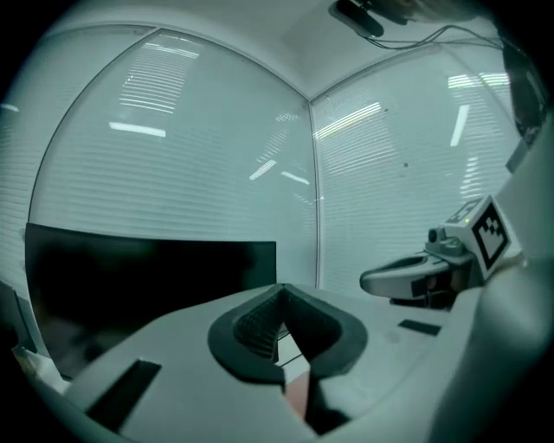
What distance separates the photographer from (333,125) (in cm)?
72.7

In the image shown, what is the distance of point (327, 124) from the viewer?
764mm

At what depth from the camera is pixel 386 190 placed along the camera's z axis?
1.645 feet

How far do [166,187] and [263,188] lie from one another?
0.358 m

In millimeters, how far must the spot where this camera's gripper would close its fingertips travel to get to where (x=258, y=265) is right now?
197

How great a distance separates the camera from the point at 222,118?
433mm

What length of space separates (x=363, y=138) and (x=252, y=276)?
847 mm

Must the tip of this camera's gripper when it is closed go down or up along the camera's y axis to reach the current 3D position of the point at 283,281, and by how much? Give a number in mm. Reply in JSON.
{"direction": "down", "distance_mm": 231}

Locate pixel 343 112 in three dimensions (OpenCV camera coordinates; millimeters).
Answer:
(435, -729, 670)

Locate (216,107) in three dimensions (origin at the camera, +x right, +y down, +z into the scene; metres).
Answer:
(-0.258, -0.477, 0.418)

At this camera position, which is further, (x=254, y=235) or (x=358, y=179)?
(x=358, y=179)

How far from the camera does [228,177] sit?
448mm

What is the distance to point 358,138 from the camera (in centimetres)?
60.3

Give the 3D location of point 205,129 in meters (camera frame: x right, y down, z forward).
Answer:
(-0.271, -0.343, 0.393)

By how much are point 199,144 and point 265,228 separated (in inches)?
16.07

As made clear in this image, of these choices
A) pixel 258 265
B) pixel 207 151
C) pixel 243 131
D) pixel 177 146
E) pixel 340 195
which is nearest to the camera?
pixel 258 265

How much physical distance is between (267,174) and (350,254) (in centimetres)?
57.3

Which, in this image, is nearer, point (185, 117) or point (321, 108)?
point (185, 117)

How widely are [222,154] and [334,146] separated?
2.210ft

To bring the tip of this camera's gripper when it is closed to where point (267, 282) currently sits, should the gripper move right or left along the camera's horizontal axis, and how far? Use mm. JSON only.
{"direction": "left", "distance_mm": 33}

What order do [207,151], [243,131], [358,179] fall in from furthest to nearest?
[358,179] > [243,131] > [207,151]

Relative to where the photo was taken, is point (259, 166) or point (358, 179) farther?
point (358, 179)

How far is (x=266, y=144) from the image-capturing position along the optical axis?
57.0 cm

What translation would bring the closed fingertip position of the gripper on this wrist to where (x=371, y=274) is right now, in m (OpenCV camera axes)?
(0.104, 0.011, 0.020)

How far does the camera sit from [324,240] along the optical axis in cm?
74.3

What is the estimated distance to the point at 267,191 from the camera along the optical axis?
558mm

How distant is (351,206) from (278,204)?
387mm
